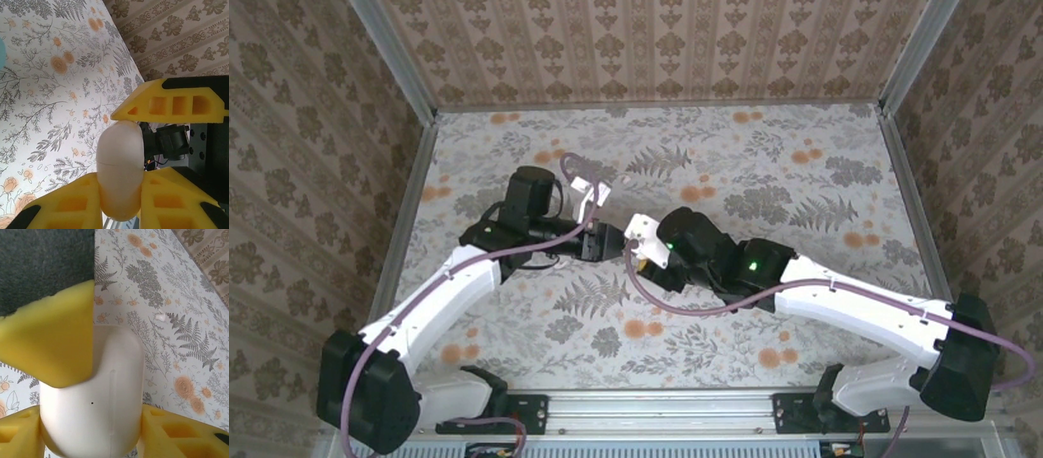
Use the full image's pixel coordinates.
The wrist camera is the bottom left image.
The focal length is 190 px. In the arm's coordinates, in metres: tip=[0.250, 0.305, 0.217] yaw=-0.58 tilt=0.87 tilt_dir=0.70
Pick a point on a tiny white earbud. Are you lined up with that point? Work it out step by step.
Tiny white earbud: pixel (161, 317)
Spot straight below the gripper: (90, 414)
Gap right in the image ≈ 0.232 m
Gap up in the image ≈ 0.196 m
Image right, in the arm's axes = (cos(yaw), sin(yaw)) = (cos(-0.58), sin(-0.58)) = (0.836, -0.548)
Image up, in the arm's axes = (-sin(yaw), cos(yaw)) = (0.548, 0.836)
Move = gap right * image right + gap up * image up = 0.232 * (0.836, -0.548) + 0.196 * (0.548, 0.836) = (0.301, 0.037) m
Target = tip + move = (0.250, 0.305) + (0.301, 0.037) = (0.551, 0.342) m
Length of the move = sqrt(0.301^2 + 0.037^2) = 0.303 m
Lined up (within 0.02 m)? 0.303 >= 0.02, so no
